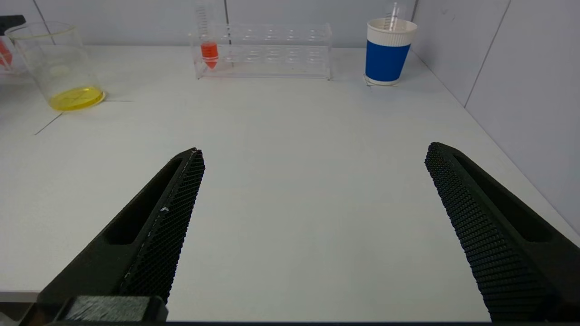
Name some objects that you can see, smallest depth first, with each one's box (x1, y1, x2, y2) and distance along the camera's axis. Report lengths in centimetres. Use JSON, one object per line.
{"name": "clear plastic beaker", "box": [5, 22, 105, 110], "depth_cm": 38.3}
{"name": "blue paper cup", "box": [365, 18, 417, 86], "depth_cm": 45.7}
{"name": "clear test tube rack", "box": [190, 22, 332, 80], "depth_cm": 59.7}

